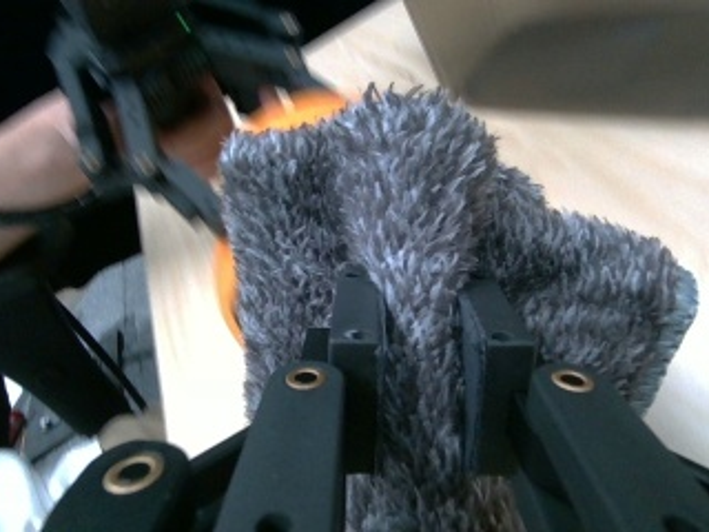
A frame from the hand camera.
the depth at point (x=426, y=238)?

Point (x=426, y=238) sits about 0.089 metres away.

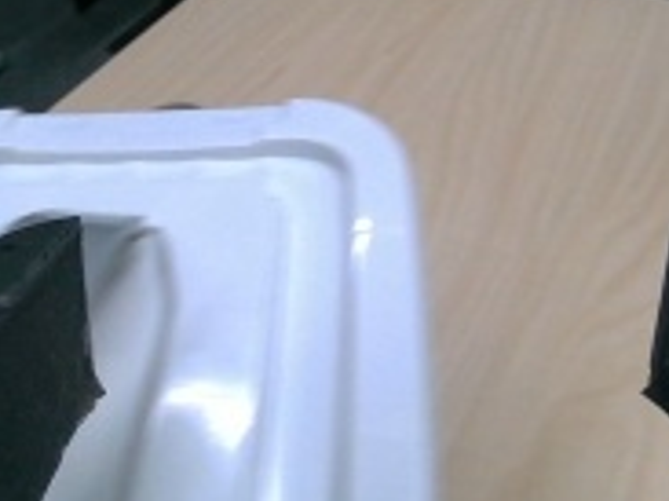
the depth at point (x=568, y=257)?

Point (x=568, y=257) sits about 0.377 metres away.

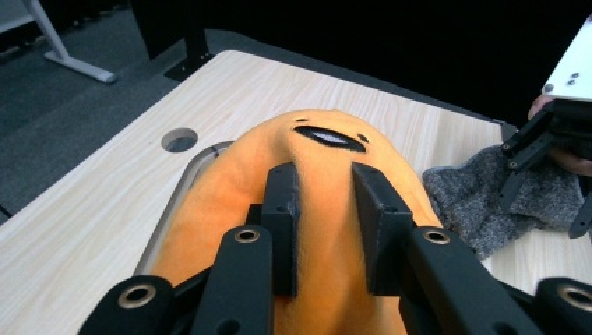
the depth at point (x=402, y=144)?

Point (x=402, y=144) sits about 0.434 metres away.

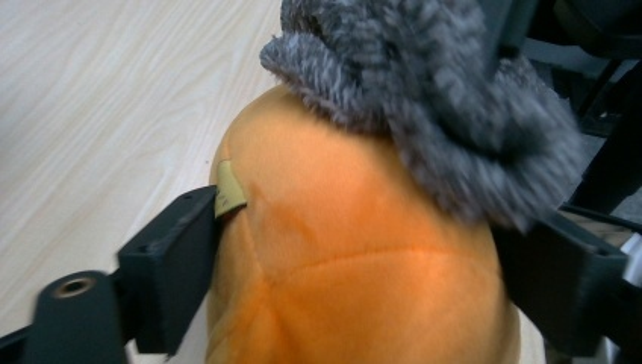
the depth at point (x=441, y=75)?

Point (x=441, y=75) sits about 0.073 metres away.

